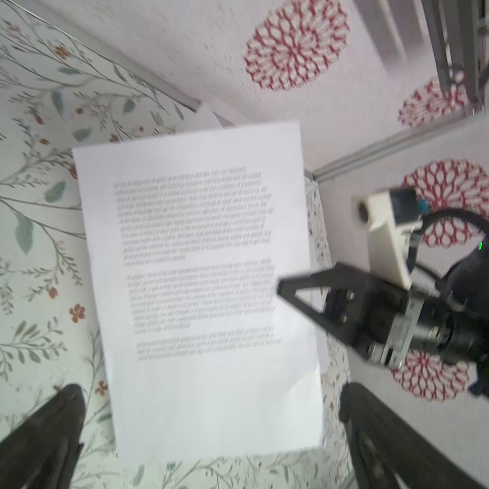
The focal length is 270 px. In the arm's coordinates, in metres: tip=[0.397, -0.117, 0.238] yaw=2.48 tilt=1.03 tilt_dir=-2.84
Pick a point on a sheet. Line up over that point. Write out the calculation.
Sheet: at (200, 287)
Going straight down, the gripper lands at: (39, 362)
Offset right in the picture ≈ 0.100 m
Offset up in the picture ≈ 0.063 m
Picture right, in the arm's axes = (cos(yaw), sin(yaw)) = (cos(2.48), sin(2.48)) = (-0.789, 0.614)
Picture up, in the arm's axes = (-sin(yaw), cos(yaw)) = (-0.614, -0.789)
Move = offset right × picture right + offset up × picture up = 0.100 × (-0.789, 0.614) + 0.063 × (-0.614, -0.789) = (-0.118, 0.012) m
Goal = tip + move = (0.397, -0.117) + (-0.118, 0.012) = (0.279, -0.105) m
Distance to move = √((-0.118)² + 0.012²) = 0.119 m
Lined up before the move (within 0.02 m)? 0.119 ≥ 0.02, so no
